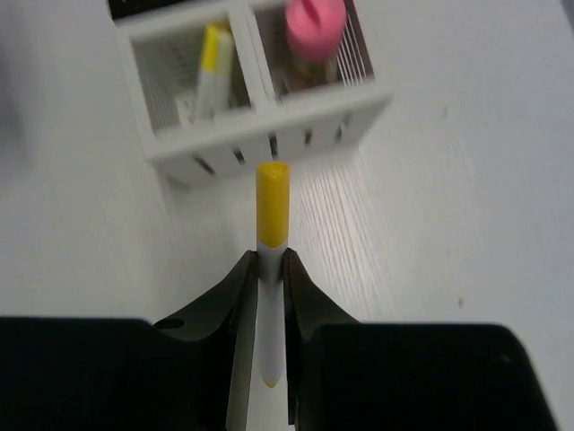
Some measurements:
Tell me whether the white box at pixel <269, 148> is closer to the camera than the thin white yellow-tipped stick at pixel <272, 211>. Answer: no
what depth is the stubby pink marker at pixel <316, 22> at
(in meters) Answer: 0.234 m or so.
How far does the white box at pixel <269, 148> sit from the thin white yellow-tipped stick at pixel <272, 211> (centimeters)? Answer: Close to 18.7 cm.
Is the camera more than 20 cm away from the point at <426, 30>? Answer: yes
